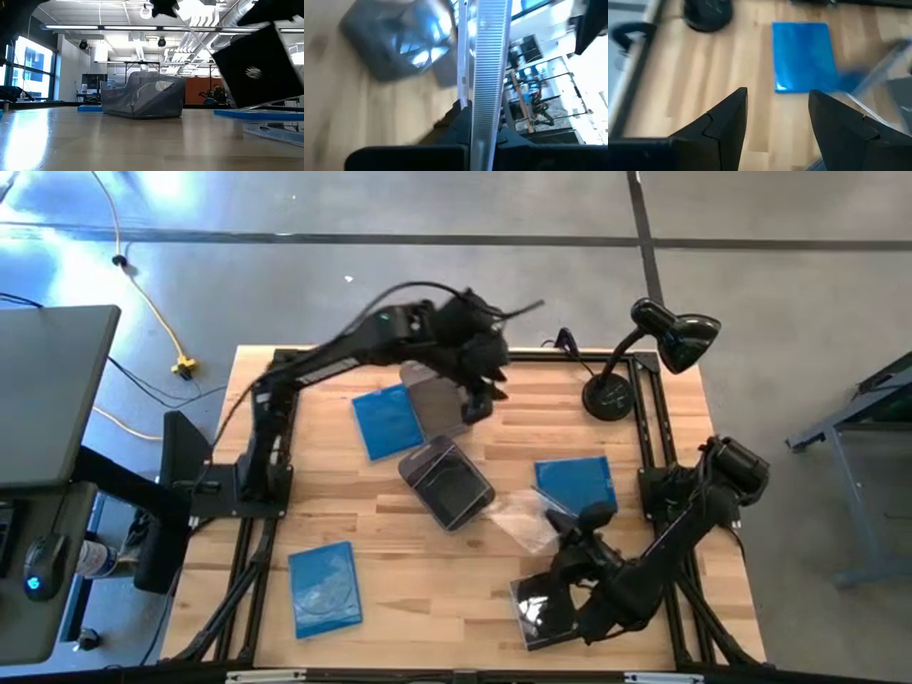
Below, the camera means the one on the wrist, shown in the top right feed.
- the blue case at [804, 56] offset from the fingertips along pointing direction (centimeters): 34.0
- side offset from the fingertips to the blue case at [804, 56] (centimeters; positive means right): 7.7
